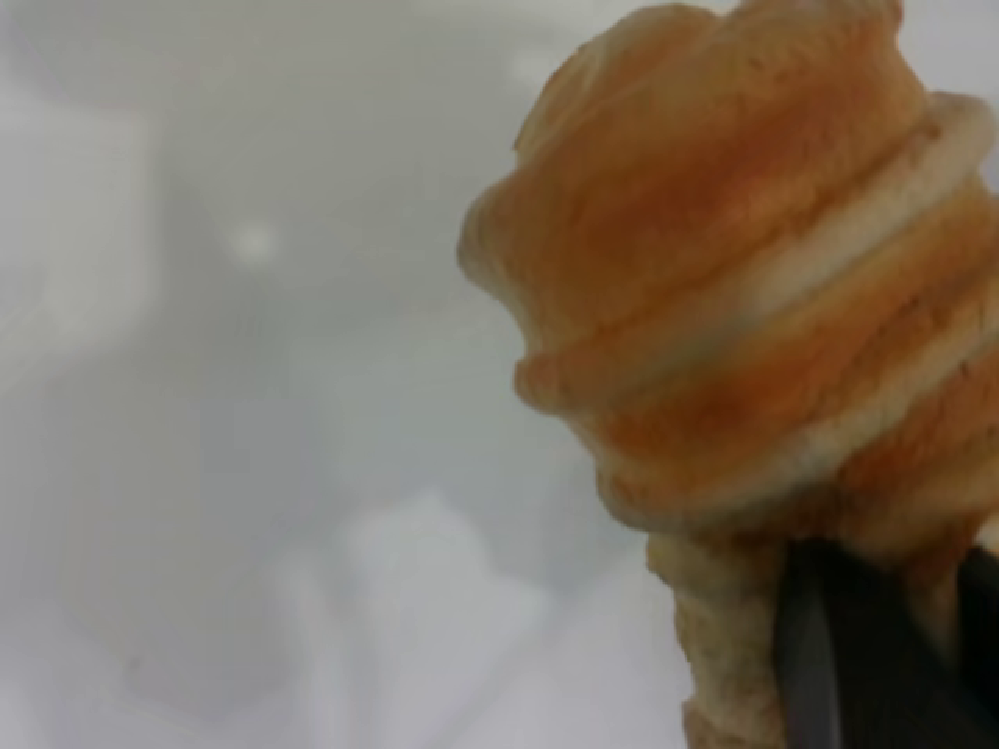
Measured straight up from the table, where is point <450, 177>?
0.000 m.
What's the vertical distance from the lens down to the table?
0.248 m.
